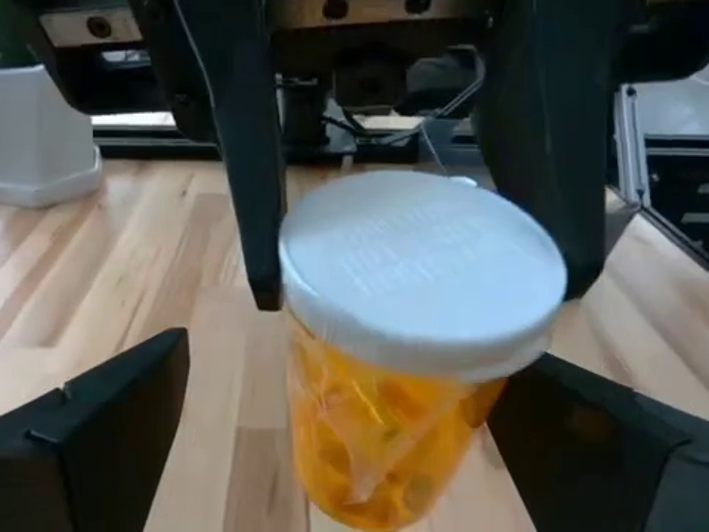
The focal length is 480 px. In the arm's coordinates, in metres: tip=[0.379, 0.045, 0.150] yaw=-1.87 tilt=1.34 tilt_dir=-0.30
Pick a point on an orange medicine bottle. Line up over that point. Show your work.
Orange medicine bottle: pixel (412, 281)
Going straight down, the gripper lands at: (341, 353)
Gap right in the image ≈ 0.005 m
Gap up in the image ≈ -0.027 m, ignoring height (the point only appears above the landing spot because of the viewpoint)
Image right, in the arm's axes = (cos(yaw), sin(yaw)) = (cos(-1.87), sin(-1.87)) = (-0.295, -0.956)
Image up, in the arm's axes = (-sin(yaw), cos(yaw)) = (0.956, -0.295)
Move = gap right × image right + gap up × image up = 0.005 × (-0.295, -0.956) + (-0.027) × (0.956, -0.295) = (-0.027, 0.003) m
Goal = tip + move = (0.379, 0.045) + (-0.027, 0.003) = (0.352, 0.048) m
Distance to move = √((-0.027)² + 0.003²) = 0.027 m
Lined up already (within 0.02 m)? 0.027 ≥ 0.02, so no
